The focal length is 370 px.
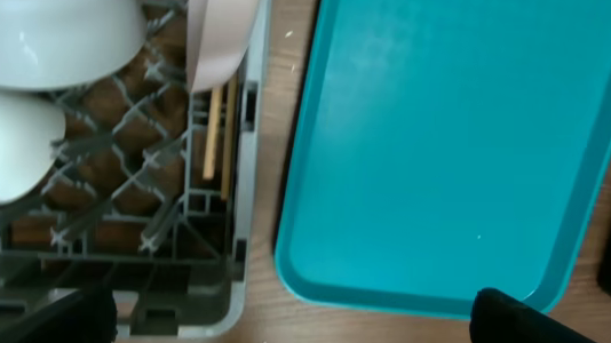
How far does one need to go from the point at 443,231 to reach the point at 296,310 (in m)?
0.16

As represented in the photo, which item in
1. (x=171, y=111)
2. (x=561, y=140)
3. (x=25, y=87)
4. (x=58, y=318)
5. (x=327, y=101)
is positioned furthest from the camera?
(x=561, y=140)

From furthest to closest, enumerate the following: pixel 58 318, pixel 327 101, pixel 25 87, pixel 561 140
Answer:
pixel 561 140 > pixel 327 101 > pixel 25 87 > pixel 58 318

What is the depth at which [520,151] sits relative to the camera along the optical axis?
36.0cm

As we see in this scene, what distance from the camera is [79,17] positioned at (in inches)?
7.06

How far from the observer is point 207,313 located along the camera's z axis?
24.7cm

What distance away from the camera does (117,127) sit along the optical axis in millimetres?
281

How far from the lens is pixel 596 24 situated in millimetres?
347

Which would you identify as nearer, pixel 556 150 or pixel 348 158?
pixel 348 158

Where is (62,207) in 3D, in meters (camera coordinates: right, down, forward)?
(-0.197, 0.029, 0.294)

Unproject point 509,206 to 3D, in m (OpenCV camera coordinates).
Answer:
(0.201, 0.034, 0.370)

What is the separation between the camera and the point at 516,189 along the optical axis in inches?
14.48

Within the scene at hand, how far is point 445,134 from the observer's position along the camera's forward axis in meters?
0.34

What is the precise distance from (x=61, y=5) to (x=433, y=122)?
0.29m

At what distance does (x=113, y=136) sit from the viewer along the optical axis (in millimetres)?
287

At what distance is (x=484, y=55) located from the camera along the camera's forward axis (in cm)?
33.5

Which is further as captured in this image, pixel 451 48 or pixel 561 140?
pixel 561 140

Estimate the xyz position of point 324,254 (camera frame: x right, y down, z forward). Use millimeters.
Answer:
(17, 77, 348)

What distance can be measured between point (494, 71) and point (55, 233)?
14.43 inches

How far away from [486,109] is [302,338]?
281 millimetres

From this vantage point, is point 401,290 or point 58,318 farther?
point 401,290

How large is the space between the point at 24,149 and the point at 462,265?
0.38 metres

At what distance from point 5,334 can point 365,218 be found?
305mm
